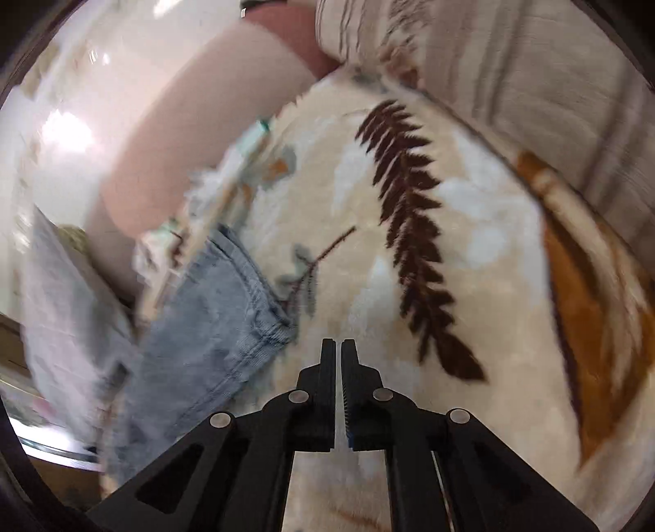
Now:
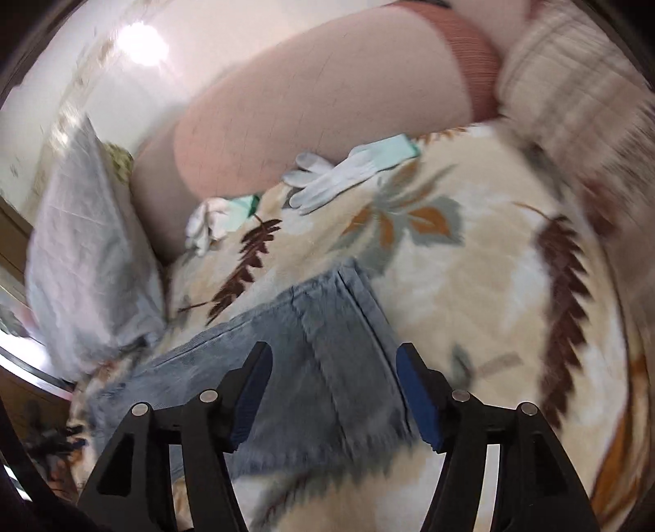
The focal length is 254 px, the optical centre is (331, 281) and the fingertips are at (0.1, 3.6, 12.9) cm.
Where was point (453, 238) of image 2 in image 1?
[290, 170]
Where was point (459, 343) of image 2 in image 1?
[299, 244]
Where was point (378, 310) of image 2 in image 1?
[239, 251]
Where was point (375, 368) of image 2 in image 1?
[239, 294]
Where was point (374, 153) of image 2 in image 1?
[239, 145]
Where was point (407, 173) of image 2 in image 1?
[261, 146]
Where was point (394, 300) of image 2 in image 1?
[252, 239]
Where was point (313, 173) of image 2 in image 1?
[201, 181]
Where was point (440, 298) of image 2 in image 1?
[281, 219]
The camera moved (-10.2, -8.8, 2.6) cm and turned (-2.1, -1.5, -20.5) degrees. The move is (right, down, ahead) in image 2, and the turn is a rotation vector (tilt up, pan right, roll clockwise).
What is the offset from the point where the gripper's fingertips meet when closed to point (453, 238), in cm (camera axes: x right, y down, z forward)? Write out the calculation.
Match in image 1: (290, 170)
Lens distortion: too large to triangulate
Depth by eye ≈ 20.6 cm
Right of the camera ≈ 10.9 cm
Down from the camera ≈ -3.8 cm
Offset = (right, down, depth) - fingertips = (10.9, -3.8, 20.6) - (0.1, 3.6, 12.9) = (10.8, -7.4, 7.7) cm
Is that point where the fingertips would close? no
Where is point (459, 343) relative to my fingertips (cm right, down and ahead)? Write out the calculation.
Match in image 1: (299, 244)
Lens distortion: too large to triangulate
Depth by eye ≈ 16.5 cm
Right of the camera ≈ 9.4 cm
Down from the camera ≈ 4.6 cm
Offset = (right, down, depth) - fingertips = (9.4, 4.6, 16.5) - (0.1, 3.6, 12.9) = (9.3, 1.0, 3.6) cm
Is that point where the fingertips would close? no
